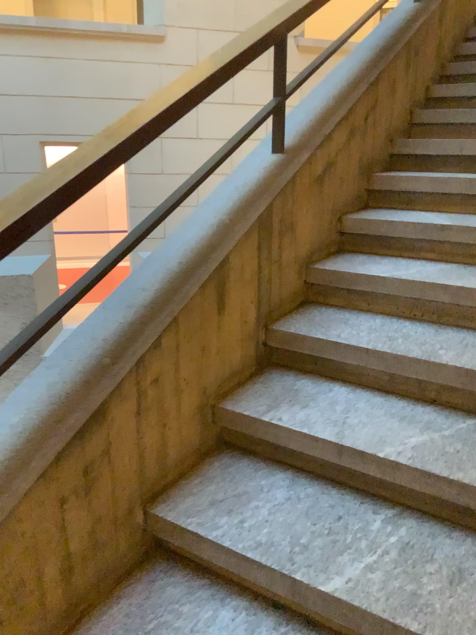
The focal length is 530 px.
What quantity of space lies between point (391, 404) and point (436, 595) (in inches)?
22.9

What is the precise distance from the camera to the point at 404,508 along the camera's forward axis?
1.35 m

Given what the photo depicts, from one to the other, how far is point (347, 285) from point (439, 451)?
30.8 inches

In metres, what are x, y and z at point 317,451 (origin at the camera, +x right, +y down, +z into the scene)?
(0.22, 0.38, 1.43)

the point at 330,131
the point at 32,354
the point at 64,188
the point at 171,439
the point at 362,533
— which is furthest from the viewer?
the point at 330,131

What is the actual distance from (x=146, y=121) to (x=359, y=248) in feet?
3.93

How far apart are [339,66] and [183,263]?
148 cm

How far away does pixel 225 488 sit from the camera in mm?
1416

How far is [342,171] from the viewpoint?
2.20 metres

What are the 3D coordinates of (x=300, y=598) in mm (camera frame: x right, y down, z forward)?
(141, 644, 1179)

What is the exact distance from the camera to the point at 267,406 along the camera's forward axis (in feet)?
5.10

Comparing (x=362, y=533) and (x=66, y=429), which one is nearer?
(x=66, y=429)

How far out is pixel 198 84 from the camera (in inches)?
56.6

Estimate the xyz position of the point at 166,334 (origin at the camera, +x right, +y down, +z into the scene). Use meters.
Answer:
(-0.18, 0.06, 1.35)

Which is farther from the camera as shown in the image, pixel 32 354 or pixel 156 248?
pixel 156 248

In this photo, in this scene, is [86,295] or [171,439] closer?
[86,295]

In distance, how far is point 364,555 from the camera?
46.7 inches

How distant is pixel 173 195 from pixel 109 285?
32 cm

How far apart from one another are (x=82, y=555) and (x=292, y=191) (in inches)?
50.5

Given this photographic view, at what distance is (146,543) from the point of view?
1390 mm

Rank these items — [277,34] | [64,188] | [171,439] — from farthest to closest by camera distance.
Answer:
1. [277,34]
2. [171,439]
3. [64,188]

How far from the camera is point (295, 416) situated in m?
1.50

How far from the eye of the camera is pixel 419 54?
9.40 feet
